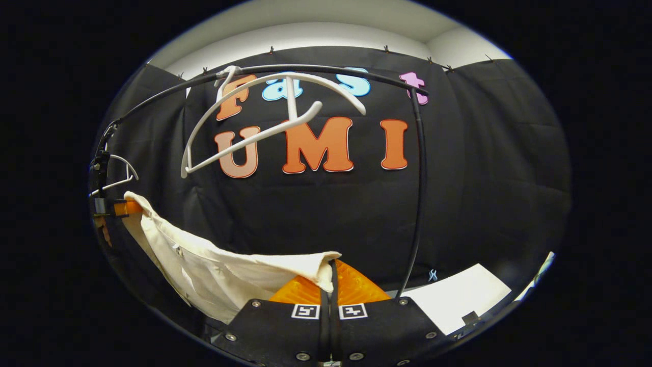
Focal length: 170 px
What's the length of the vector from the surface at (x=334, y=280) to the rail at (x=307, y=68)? 13.4 inches
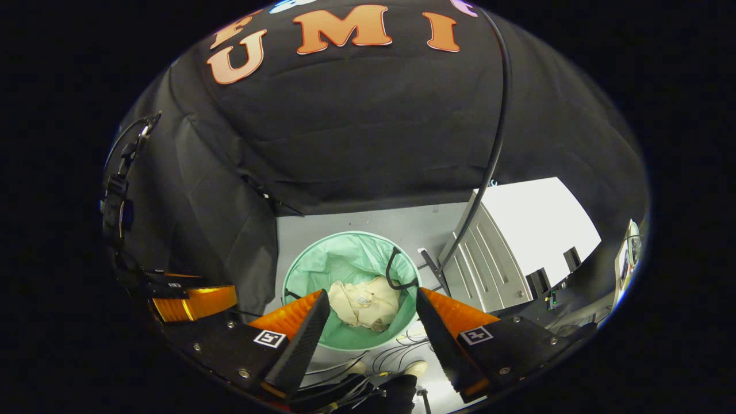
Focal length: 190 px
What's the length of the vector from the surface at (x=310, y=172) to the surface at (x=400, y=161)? 17.9 inches
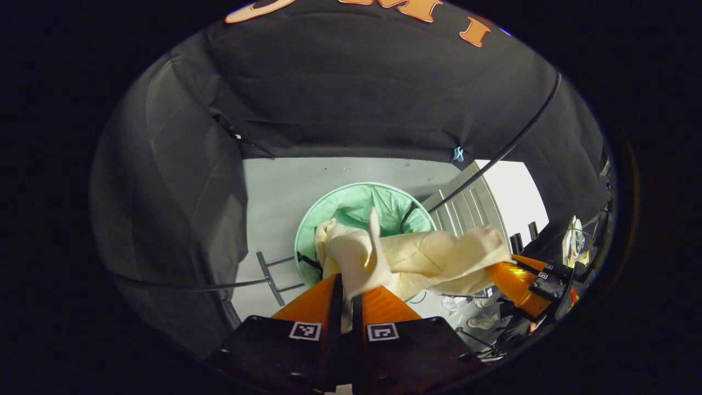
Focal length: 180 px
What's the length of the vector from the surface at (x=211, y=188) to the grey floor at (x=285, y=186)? 18.3 inches
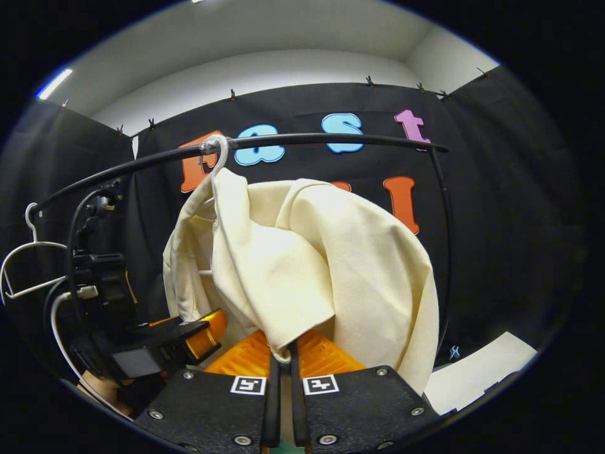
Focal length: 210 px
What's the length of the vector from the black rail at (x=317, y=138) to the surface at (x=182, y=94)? 53.5 inches
